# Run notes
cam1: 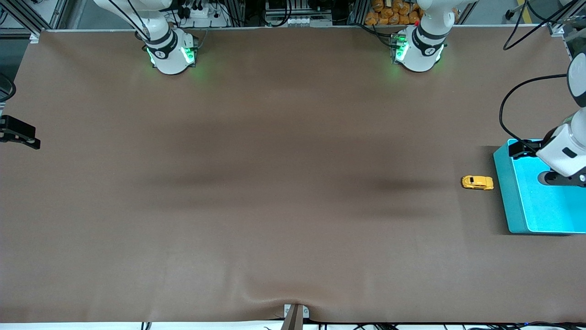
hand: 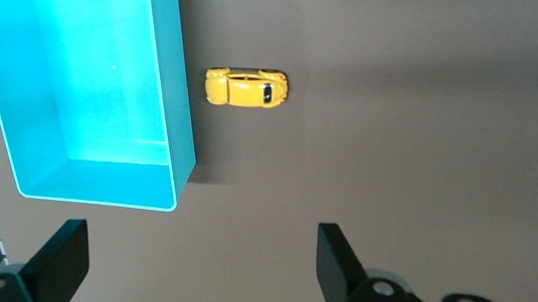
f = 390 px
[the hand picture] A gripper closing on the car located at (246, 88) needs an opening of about 4.7 cm.
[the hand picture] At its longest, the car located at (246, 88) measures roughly 10.6 cm.
